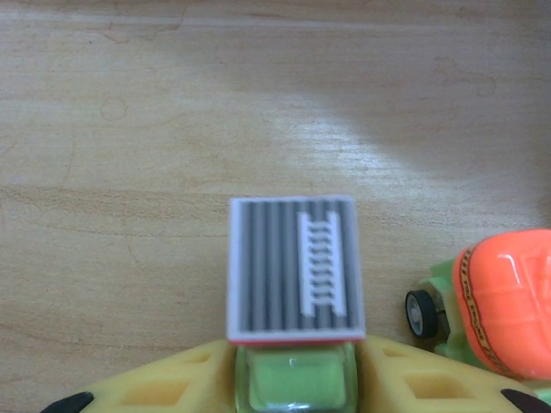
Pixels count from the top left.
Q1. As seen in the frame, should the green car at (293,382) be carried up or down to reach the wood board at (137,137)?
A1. up

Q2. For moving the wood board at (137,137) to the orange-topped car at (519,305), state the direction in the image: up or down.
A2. down

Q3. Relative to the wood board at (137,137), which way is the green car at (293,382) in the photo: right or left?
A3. right

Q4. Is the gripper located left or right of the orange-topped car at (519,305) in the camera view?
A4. left

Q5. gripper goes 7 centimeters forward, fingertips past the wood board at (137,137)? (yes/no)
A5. Yes.

